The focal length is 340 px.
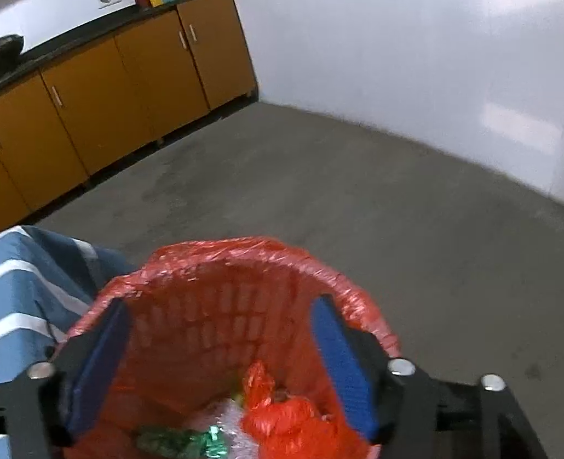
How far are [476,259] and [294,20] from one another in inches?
52.49

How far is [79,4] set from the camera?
4.821 ft

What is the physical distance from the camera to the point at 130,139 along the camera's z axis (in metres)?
1.618

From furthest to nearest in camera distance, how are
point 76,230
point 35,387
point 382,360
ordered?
point 76,230, point 382,360, point 35,387

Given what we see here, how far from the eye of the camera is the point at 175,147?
5.798 ft

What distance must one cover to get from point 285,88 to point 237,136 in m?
0.421

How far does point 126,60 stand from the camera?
1414 millimetres

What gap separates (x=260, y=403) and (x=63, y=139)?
1.599m

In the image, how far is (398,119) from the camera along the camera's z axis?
1.358 meters

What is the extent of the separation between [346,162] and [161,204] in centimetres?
77.8

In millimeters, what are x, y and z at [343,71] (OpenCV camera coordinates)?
(306, -721, 1430)

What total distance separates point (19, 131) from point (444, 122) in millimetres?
1885

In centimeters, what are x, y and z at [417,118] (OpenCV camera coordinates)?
(58.0, -44.7, 127.7)

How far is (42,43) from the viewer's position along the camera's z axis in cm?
142.7

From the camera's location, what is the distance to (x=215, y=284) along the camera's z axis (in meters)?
0.321

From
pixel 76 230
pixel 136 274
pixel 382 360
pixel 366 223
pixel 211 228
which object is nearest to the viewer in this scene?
pixel 382 360

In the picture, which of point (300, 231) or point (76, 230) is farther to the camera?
point (76, 230)

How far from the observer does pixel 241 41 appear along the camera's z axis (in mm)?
1778

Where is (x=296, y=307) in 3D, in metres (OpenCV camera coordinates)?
(0.015, 0.074, 0.314)

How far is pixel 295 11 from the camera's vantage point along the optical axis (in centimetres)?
138.6

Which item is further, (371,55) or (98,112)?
(98,112)

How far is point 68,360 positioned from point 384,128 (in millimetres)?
1558

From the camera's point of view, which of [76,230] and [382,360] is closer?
[382,360]
